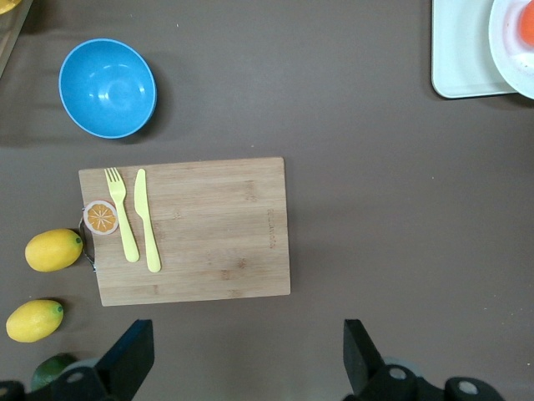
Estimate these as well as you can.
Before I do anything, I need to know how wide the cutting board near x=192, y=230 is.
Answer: About 9.4 in.
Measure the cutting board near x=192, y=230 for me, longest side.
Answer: About 13.6 in.
